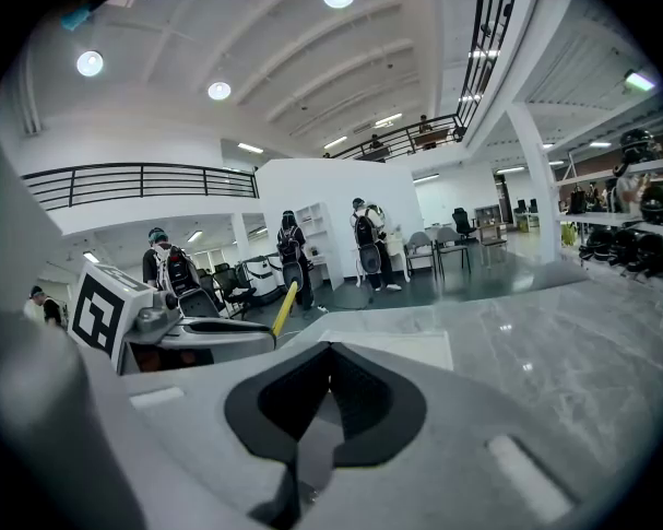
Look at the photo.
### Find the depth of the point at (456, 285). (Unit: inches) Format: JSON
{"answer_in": 79.2}

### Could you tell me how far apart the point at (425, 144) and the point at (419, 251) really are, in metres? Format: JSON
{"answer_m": 3.356}

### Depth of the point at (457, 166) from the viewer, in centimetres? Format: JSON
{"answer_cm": 362.7}

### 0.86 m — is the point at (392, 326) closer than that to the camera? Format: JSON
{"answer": true}

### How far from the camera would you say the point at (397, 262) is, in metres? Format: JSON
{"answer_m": 2.942}

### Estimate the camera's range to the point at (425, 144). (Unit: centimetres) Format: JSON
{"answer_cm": 356.0}

